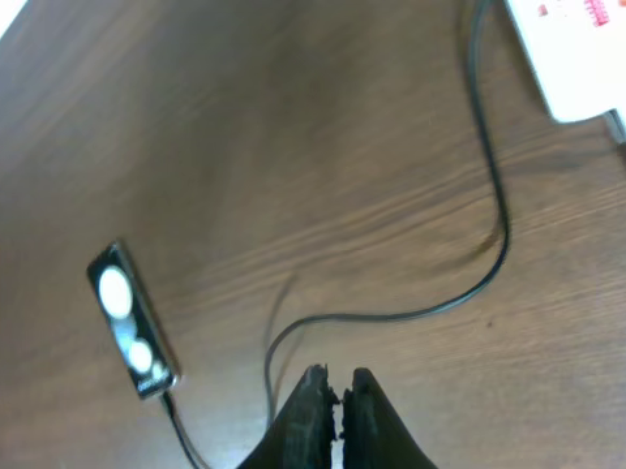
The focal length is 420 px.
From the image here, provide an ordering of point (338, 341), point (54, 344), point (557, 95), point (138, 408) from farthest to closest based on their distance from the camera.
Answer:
point (54, 344)
point (138, 408)
point (338, 341)
point (557, 95)

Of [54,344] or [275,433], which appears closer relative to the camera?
[275,433]

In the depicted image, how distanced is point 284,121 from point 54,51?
1.127 ft

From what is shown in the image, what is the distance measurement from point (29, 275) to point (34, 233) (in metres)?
0.06

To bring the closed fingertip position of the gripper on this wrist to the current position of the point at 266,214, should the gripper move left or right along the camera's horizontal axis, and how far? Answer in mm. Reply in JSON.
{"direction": "left", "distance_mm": 45}

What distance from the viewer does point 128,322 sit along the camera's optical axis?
1.549 ft

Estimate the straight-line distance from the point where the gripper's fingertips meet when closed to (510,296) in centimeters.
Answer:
20.6

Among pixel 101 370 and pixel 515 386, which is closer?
pixel 515 386

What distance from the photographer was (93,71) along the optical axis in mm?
471

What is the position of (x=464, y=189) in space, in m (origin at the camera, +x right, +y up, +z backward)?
(0.100, 0.029, -0.270)

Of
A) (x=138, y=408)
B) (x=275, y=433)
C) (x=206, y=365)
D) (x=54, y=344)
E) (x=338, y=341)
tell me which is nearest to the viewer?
(x=275, y=433)

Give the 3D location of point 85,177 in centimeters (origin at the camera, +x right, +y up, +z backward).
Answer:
(-25.8, 6.5, -49.9)

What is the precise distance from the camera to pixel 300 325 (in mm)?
354

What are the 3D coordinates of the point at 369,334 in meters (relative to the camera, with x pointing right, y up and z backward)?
(0.044, -0.076, -0.319)

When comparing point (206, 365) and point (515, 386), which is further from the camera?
point (206, 365)

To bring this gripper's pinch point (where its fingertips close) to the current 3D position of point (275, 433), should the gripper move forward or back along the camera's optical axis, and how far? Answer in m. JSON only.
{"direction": "back", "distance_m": 0.030}

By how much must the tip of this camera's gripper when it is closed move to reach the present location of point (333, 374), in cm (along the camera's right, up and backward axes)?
(1.1, -7.9, -24.7)

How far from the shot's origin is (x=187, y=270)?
0.42 metres

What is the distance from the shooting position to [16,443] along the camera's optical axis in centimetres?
66.6

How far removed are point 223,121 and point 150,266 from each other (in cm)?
17.6

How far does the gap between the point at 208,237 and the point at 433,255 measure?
21.4 centimetres

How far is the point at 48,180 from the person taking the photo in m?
0.54

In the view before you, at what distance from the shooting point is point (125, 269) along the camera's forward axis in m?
0.46

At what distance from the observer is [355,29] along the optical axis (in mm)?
301

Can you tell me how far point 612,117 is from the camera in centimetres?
22.2

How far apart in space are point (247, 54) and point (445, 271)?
0.24 metres

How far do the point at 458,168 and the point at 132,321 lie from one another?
37.4 cm
